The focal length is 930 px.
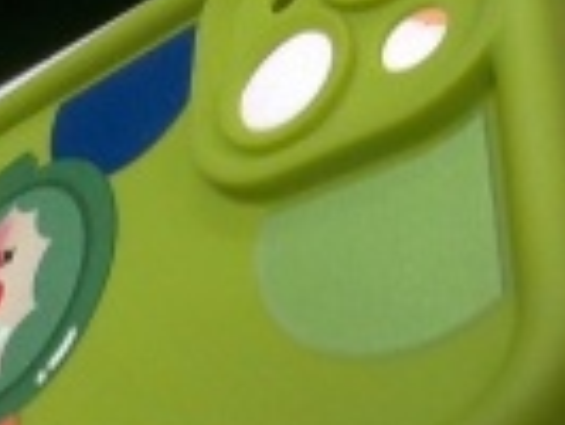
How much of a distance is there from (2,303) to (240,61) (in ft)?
0.138

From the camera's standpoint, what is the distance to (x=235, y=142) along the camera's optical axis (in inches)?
3.54

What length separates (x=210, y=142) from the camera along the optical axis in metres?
0.094

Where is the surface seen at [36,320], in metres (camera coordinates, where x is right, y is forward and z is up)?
(-0.028, 0.101, -0.012)

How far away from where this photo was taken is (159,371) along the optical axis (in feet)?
0.279

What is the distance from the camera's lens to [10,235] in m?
0.120

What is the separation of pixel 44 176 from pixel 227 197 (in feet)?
0.160

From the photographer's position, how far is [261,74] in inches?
3.68

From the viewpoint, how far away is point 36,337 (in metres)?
0.100

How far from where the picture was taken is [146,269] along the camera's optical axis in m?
0.093

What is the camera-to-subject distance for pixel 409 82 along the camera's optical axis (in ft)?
0.262

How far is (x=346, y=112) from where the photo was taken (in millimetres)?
83

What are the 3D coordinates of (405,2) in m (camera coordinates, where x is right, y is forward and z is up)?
(0.010, 0.086, 0.018)

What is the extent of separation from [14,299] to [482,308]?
0.199 ft

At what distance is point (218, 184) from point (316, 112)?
1.2 cm

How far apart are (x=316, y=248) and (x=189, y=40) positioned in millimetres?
39

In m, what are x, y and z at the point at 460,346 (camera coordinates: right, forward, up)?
(0.012, 0.067, -0.009)

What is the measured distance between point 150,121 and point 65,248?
18 millimetres
